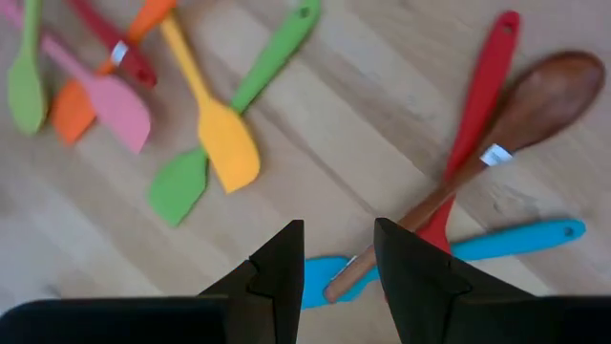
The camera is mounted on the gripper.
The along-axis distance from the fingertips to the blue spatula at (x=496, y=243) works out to 7.7 centimeters.
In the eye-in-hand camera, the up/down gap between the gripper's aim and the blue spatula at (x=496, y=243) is 5.5 centimeters down.
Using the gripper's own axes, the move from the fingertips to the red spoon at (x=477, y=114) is 9.3 centimeters right, 2.6 centimeters up and 9.3 centimeters forward.
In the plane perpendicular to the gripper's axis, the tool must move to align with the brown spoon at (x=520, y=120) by 11.0 centimeters right and 2.5 centimeters up.
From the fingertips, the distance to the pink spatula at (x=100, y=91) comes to 22.7 centimeters.
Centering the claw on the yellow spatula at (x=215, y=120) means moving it 7.8 centimeters left and 1.6 centimeters up.
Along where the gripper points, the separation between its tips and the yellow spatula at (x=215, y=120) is 12.8 centimeters.
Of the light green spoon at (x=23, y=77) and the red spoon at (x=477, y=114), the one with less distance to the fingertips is the red spoon.
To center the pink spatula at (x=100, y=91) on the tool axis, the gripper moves 17.0 centimeters left and 3.6 centimeters up.
